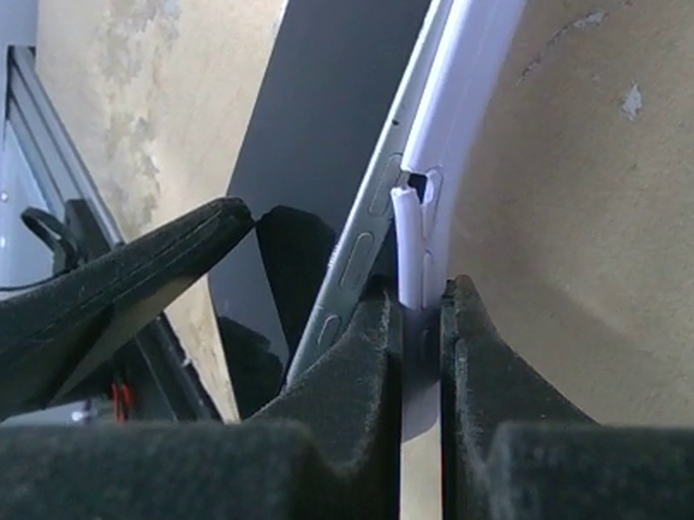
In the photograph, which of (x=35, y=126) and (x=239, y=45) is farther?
(x=35, y=126)

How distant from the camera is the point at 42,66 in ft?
1.844

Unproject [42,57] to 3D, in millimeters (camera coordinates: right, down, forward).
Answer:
(-219, -148, 559)

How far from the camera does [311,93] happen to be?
151 millimetres

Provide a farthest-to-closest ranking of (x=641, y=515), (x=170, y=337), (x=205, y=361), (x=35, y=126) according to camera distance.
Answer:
1. (x=35, y=126)
2. (x=170, y=337)
3. (x=205, y=361)
4. (x=641, y=515)

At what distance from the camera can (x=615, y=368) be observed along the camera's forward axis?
16.5 cm

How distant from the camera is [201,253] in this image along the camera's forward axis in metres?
0.148

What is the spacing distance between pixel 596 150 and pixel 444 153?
0.207 ft

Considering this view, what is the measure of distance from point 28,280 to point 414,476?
0.607 meters

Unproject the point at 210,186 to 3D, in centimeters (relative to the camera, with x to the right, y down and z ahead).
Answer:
(-5.9, -3.3, 33.7)

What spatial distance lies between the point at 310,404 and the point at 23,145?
0.591 m

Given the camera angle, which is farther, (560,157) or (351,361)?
(560,157)

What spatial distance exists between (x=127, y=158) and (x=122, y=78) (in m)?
0.044

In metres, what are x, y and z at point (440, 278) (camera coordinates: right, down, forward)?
(0.016, 0.003, 0.124)

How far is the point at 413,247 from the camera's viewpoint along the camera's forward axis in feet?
0.385

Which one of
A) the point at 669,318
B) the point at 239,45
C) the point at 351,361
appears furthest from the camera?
the point at 239,45

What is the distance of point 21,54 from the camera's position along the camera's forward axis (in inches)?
23.62

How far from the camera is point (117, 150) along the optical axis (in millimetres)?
438

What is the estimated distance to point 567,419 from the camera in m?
0.078

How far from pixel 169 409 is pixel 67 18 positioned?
27.1 cm

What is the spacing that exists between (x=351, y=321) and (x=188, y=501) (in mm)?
86

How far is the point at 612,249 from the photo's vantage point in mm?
161

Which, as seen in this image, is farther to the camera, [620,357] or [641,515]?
[620,357]
